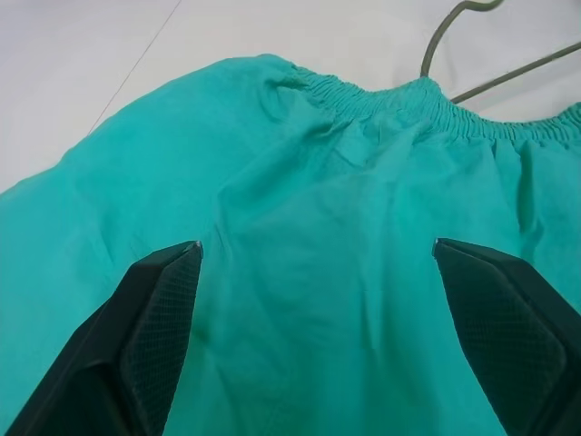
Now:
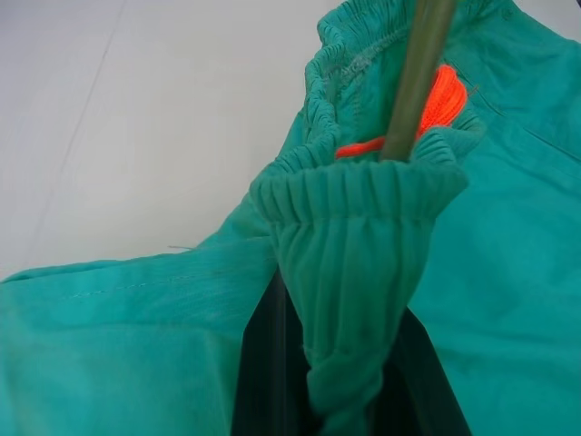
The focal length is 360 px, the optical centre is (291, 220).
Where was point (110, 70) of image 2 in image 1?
[152, 57]
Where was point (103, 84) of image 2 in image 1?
[142, 69]
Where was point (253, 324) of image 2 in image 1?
on the gripper
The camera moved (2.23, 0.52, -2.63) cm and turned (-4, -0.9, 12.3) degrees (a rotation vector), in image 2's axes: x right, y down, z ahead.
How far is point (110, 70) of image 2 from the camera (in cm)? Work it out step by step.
Same point in image 1: (152, 57)
Lens distortion: small
Corrected for the turn = (152, 57) rotated by (4, 0.9, -12.3) degrees = (119, 61)
Shift in x = 119 - 110 = 9 px, too small to triangulate
Depth ≈ 32.1 cm
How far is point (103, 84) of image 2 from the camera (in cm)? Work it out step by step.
Same point in image 1: (142, 69)
Lens distortion: small
Corrected for the turn = (142, 69) rotated by (4, 0.9, -12.3) degrees = (112, 76)
Shift in x = 112 - 103 = 9 px, too small to triangulate
Depth ≈ 31.4 cm
